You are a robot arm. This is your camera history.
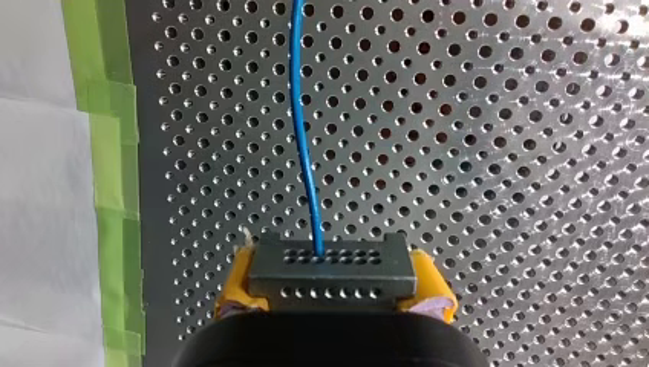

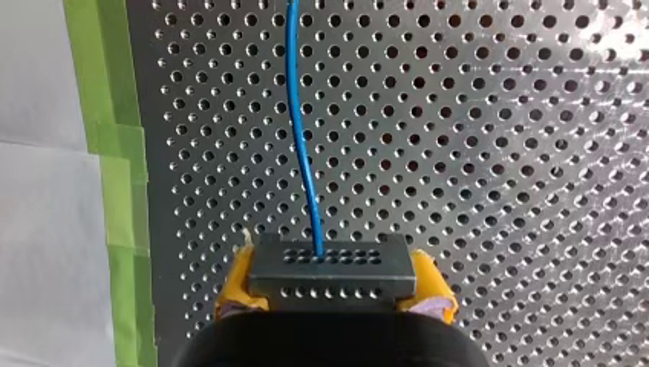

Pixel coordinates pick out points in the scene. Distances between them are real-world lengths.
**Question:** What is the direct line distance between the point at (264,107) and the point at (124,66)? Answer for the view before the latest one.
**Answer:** 11.0 cm

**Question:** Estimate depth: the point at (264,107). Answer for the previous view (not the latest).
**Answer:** 34.6 cm

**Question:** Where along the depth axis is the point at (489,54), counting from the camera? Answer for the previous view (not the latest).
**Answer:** 31.0 cm

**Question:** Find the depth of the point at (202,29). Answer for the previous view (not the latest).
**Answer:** 33.0 cm

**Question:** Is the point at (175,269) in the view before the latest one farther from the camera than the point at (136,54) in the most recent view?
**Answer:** yep

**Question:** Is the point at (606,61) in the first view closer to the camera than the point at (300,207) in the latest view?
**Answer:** yep

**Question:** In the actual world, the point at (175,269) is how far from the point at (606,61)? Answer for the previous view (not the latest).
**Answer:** 36.8 cm

